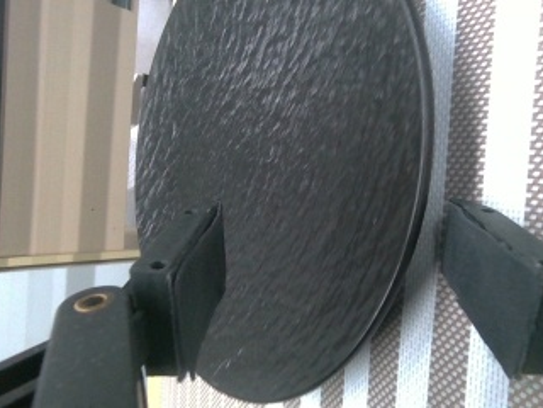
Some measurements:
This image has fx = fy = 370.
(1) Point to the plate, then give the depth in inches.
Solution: (285, 145), 6.2 inches
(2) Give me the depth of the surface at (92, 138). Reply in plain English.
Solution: 44.9 inches from the camera.
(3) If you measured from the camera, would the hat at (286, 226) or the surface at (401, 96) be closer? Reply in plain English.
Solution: I can't find the hat in this picture.
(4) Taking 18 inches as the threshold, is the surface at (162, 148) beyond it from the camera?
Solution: no
